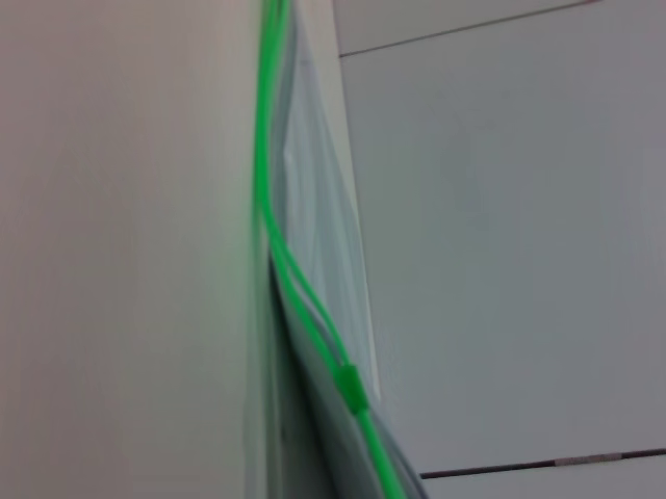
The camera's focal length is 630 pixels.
Are the camera and the point at [438, 305] separated by more than 90 centimeters?
No

Which one's nearer, the point at [370, 264] or the point at [604, 429]?
The closer one is the point at [604, 429].

depth of the point at [636, 231]
47.5 centimeters.

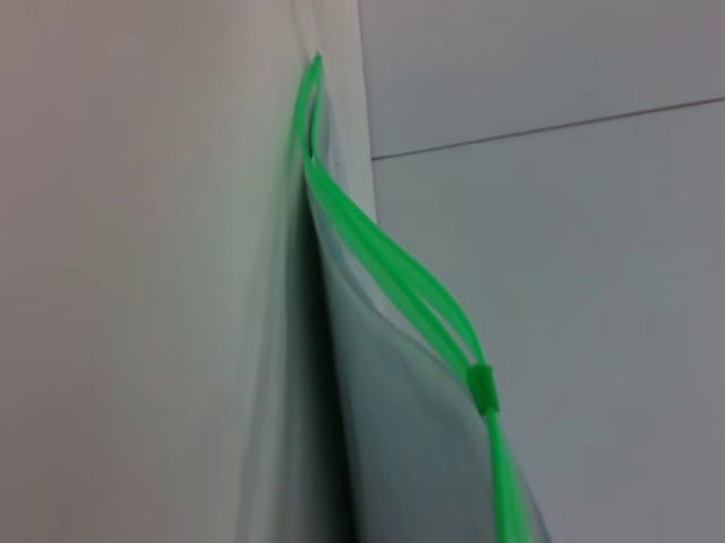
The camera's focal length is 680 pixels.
Are the camera and the point at [420, 101] separated by more than 80 centimeters?
No

Which one's nearer, the point at [520, 367] or the point at [576, 62]?
The closer one is the point at [520, 367].

depth of the point at [537, 273]
51.3 centimeters.

